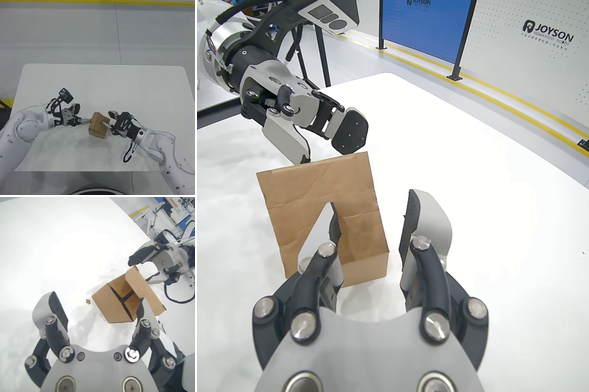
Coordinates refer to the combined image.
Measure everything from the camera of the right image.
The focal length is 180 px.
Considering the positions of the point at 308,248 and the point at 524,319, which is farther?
the point at 524,319

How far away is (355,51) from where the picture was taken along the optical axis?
2.534 metres

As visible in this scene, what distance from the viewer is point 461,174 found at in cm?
32.3

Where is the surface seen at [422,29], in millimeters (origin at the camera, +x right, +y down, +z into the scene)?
(340, -1926, 2022)

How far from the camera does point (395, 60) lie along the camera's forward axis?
2.355m

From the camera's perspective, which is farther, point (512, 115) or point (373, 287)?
point (512, 115)

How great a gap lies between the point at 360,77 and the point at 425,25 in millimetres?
966

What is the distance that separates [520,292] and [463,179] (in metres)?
0.173

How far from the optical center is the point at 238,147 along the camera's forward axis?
32.7 centimetres

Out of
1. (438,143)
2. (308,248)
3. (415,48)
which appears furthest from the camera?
(415,48)

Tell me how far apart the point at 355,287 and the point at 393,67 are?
8.586ft

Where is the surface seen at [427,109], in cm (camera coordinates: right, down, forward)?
(8.0, -20.7, 44.2)

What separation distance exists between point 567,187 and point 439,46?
7.690ft

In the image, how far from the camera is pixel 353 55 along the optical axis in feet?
8.082

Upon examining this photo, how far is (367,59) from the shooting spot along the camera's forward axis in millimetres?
2341

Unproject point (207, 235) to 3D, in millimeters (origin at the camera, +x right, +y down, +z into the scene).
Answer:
(-261, 56, 220)

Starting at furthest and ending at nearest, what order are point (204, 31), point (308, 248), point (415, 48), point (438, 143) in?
point (415, 48), point (438, 143), point (204, 31), point (308, 248)

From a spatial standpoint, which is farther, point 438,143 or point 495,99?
point 495,99

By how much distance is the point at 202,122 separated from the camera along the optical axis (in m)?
0.725

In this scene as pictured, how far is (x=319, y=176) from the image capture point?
128 mm

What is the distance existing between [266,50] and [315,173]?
17.4 centimetres

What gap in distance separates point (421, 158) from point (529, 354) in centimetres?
29.3

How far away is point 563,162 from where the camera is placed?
1.355 metres
